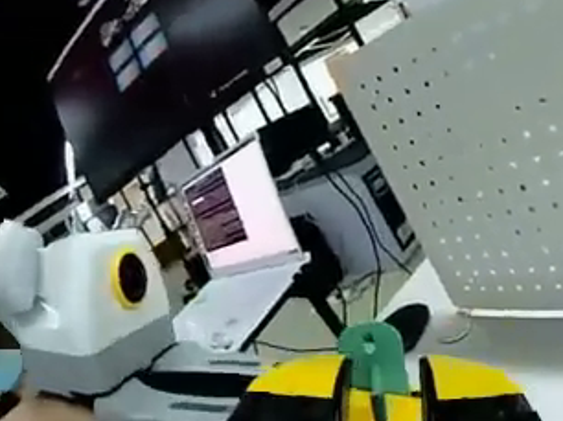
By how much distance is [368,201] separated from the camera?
2.48 metres

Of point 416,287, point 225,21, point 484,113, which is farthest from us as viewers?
point 416,287

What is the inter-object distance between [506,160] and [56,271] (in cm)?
36.1

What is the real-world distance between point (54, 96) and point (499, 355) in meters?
1.04

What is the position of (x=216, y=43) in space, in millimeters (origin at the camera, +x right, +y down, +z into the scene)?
(-115, -260, 578)

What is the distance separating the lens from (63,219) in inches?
210.85

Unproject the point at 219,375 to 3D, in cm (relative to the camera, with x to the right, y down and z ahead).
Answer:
(-3.2, 7.6, 16.9)

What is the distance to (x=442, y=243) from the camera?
0.45 m

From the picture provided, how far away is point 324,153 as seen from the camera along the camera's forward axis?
3.10 m

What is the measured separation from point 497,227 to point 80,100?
85.6 centimetres

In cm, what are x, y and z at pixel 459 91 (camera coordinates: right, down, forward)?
(16.1, -11.1, 32.0)

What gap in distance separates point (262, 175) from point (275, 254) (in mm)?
156

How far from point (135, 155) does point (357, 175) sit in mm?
1883

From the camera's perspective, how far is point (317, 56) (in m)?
4.38

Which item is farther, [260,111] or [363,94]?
[260,111]

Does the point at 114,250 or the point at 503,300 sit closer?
the point at 114,250

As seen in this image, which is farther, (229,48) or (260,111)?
(260,111)

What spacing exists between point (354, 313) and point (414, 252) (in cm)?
60.8

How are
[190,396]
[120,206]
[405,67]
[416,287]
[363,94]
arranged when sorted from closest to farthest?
[190,396] < [405,67] < [363,94] < [416,287] < [120,206]

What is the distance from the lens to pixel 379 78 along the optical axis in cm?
38.8

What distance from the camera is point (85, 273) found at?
0.14 m

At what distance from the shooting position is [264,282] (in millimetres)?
742

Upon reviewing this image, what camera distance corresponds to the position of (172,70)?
637 mm
